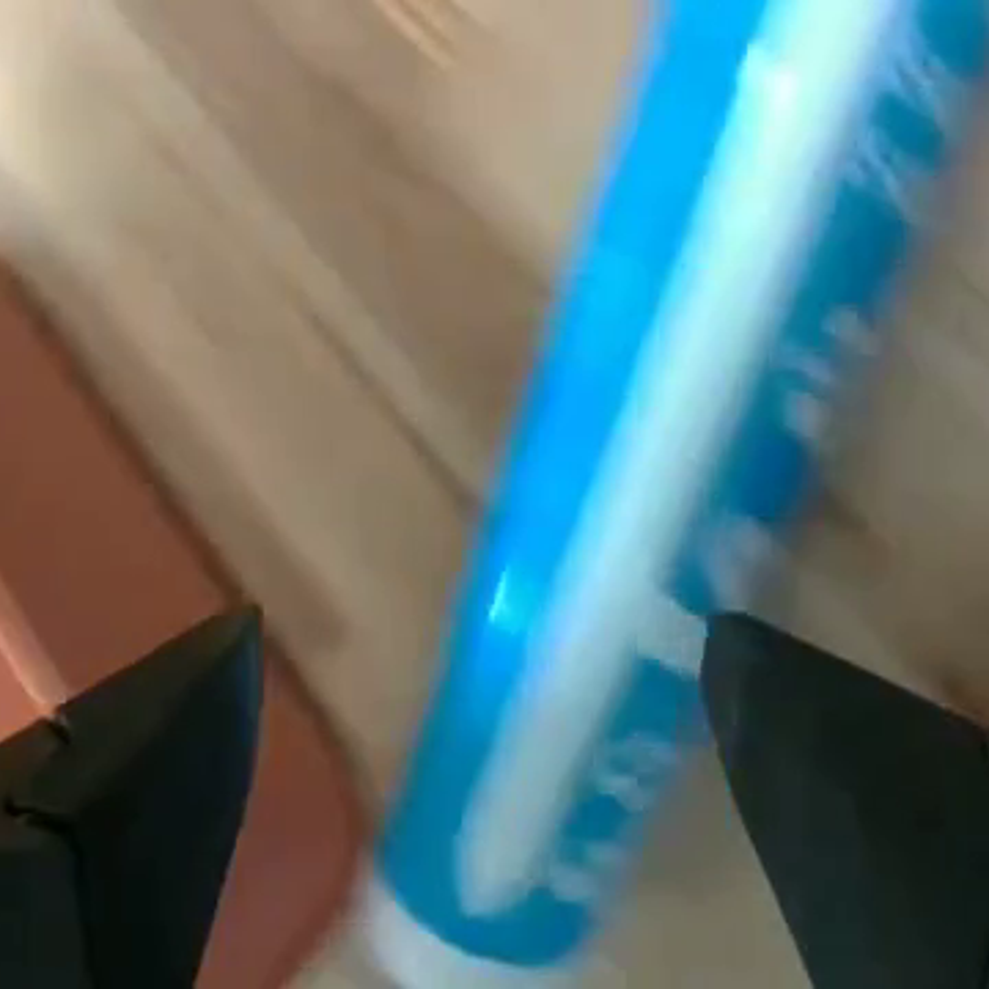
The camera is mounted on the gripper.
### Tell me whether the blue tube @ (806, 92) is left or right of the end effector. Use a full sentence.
In this image, the blue tube @ (806, 92) sits on the gripper's right.

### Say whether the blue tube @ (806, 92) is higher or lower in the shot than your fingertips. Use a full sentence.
In the shot, the blue tube @ (806, 92) appears higher than the fingertips.

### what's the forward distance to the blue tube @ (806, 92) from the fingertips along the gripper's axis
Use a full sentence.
The gripper's remaining advance to be level with the blue tube @ (806, 92) is 3.2 cm.

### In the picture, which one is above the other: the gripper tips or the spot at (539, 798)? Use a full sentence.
In the picture, the gripper tips are above the spot at (539, 798).

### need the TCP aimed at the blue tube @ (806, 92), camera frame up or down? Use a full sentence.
To aim directly at the blue tube @ (806, 92), the end effector must shift, in its own camera frame, up.

